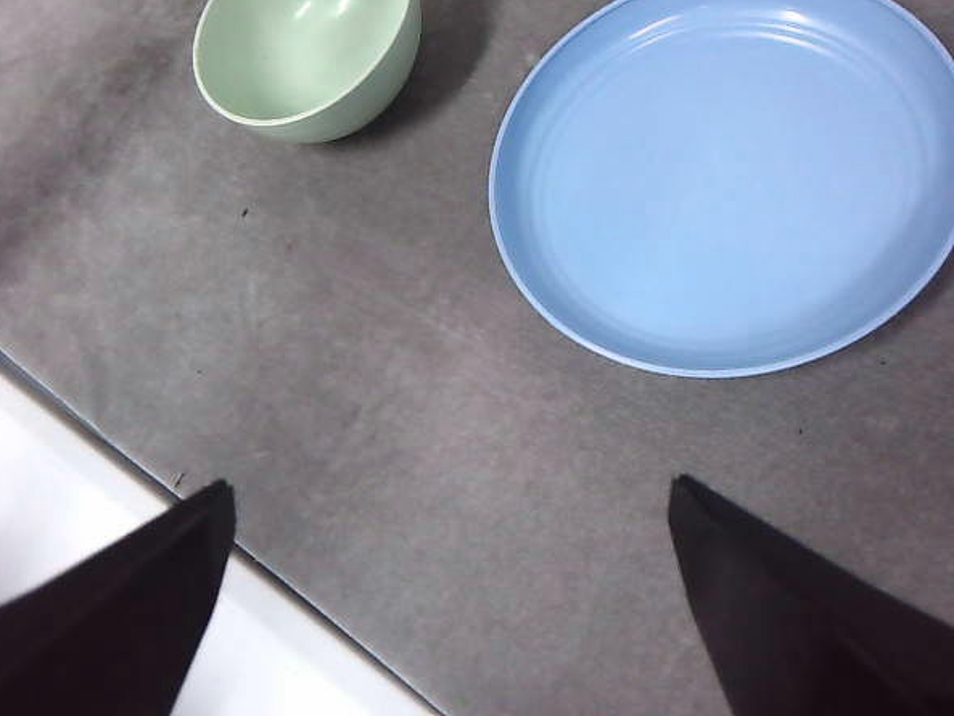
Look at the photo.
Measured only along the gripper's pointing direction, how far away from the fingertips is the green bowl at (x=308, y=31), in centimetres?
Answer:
38.5 centimetres.
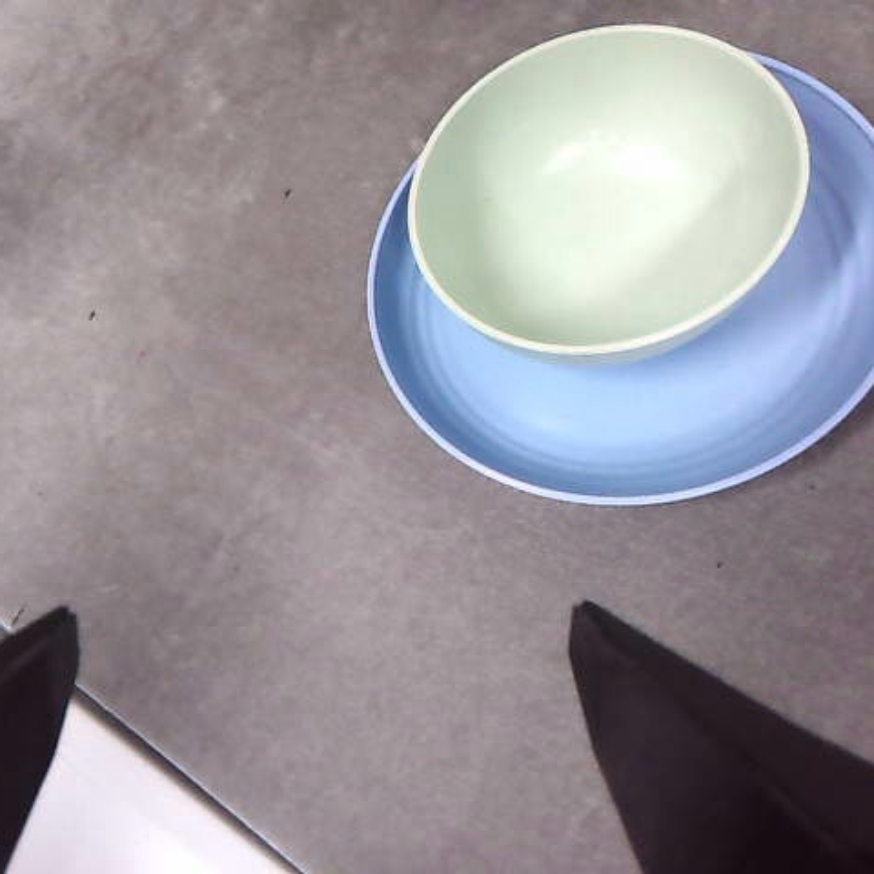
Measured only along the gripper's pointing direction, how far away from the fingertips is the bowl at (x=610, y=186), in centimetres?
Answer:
26.1 centimetres.
